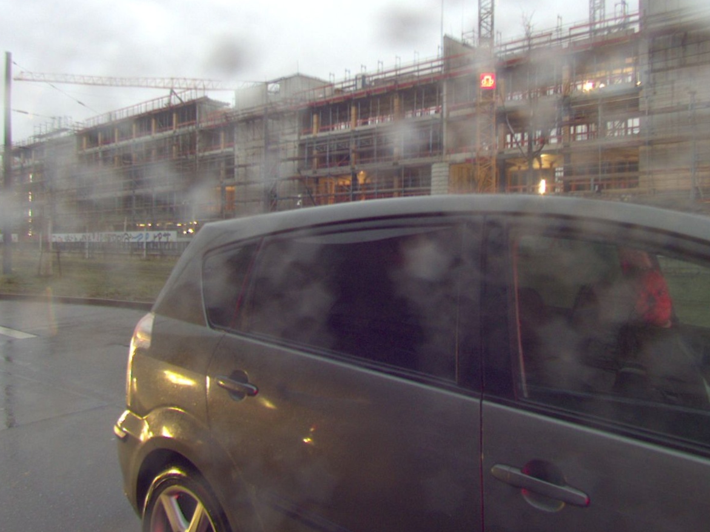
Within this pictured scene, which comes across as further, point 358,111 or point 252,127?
point 252,127

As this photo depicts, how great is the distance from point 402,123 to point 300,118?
1433cm

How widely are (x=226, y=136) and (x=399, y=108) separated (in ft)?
87.7

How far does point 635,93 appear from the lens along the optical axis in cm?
4250

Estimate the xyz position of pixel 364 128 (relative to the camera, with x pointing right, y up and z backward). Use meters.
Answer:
(1.05, 15.59, -69.40)

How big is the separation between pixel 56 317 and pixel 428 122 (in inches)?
1808

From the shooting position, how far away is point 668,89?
41114 millimetres

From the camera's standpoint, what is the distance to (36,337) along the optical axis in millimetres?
8902

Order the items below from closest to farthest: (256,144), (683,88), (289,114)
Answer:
1. (683,88)
2. (289,114)
3. (256,144)

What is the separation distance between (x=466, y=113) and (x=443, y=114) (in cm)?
230

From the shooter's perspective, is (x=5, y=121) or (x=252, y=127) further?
(x=252, y=127)

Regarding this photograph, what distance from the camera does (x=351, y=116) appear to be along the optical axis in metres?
59.9

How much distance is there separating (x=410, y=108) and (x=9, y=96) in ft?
143

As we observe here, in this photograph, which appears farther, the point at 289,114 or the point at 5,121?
the point at 289,114

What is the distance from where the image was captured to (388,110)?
208ft

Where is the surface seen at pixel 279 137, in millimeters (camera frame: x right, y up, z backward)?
(-8574, 14138, -67426)

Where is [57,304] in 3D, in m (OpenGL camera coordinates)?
(-6.57, -0.83, -13.30)

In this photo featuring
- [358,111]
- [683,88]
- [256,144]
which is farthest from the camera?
[256,144]

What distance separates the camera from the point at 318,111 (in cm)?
6291

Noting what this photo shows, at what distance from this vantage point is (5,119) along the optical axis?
26535 millimetres

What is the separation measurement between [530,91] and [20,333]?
911 centimetres

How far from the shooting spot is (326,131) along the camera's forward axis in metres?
68.4

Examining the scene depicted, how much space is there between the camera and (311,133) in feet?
209
